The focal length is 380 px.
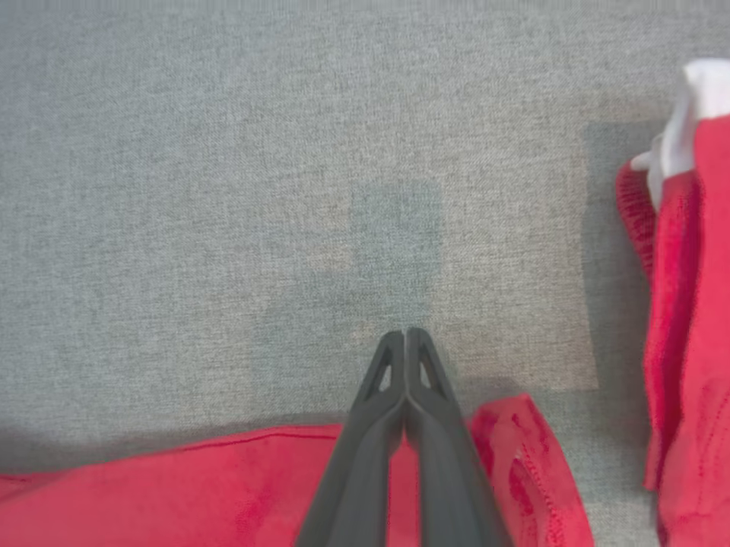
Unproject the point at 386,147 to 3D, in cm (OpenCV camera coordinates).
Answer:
(0.8, -4.6, 14.2)

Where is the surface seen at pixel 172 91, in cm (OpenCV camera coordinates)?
(-7.4, -7.0, 15.6)

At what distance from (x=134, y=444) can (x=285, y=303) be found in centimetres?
8.7

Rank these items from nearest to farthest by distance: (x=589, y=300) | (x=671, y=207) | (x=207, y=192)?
1. (x=671, y=207)
2. (x=589, y=300)
3. (x=207, y=192)

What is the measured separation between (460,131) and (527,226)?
42mm

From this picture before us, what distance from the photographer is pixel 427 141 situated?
5.49 inches

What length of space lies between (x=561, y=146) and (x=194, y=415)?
0.172m

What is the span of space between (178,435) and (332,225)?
0.342ft

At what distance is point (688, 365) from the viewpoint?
85 mm

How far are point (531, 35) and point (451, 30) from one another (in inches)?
1.15

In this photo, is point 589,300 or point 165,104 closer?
point 589,300

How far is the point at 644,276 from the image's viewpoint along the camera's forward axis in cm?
12.6

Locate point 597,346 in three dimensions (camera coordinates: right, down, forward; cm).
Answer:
(8.4, 2.6, 12.7)

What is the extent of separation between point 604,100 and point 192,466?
0.653 feet

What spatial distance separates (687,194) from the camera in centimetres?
8.4

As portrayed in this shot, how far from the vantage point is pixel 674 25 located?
5.09 inches

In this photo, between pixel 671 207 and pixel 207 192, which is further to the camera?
pixel 207 192

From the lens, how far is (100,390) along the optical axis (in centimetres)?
15.7

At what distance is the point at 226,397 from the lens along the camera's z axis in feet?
0.485

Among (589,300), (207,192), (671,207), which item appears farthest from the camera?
(207,192)

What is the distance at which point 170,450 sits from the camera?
0.465ft

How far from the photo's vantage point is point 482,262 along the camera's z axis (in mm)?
135

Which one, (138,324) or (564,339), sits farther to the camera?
(138,324)
